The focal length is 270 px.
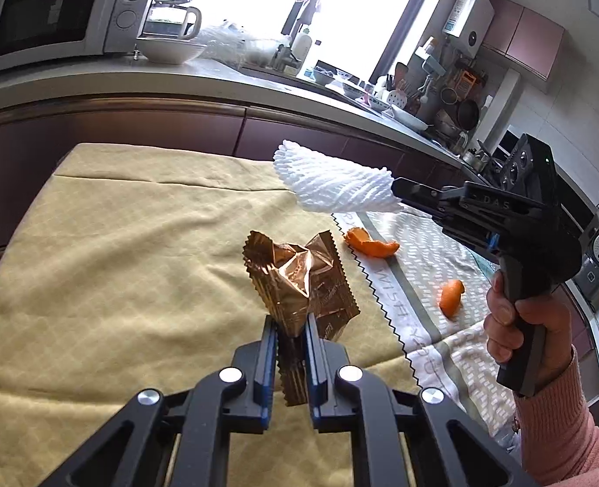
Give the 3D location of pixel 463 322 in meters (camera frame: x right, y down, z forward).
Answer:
(0.220, 0.102, 0.301)

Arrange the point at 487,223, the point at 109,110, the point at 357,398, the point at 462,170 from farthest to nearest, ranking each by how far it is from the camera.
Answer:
the point at 462,170
the point at 109,110
the point at 487,223
the point at 357,398

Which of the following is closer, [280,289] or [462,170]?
[280,289]

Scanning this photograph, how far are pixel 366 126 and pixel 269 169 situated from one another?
1.646 feet

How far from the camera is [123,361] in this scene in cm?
12.5

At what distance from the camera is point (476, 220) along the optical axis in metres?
0.181

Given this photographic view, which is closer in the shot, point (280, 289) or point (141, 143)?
point (280, 289)

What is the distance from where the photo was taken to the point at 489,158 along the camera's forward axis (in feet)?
4.936

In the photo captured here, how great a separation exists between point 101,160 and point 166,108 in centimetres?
22.0

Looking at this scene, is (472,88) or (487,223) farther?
(472,88)

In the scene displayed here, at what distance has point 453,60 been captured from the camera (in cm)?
133.8

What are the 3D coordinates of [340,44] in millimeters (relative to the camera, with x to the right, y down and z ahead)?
(239, -1098, 1179)

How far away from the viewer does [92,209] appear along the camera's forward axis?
0.643 feet

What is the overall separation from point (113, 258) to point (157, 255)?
0.038 metres

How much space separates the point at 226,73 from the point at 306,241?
1.580 feet

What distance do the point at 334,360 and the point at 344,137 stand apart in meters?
0.736

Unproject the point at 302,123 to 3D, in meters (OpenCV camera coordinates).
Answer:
(0.009, -0.295, 0.615)

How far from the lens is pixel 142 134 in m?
0.418

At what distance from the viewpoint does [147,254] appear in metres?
0.192

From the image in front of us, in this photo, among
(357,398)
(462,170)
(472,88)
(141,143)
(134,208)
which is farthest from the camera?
(472,88)

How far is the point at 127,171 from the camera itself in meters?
0.254

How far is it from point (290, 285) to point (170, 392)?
0.330 ft

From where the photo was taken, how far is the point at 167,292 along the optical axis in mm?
177
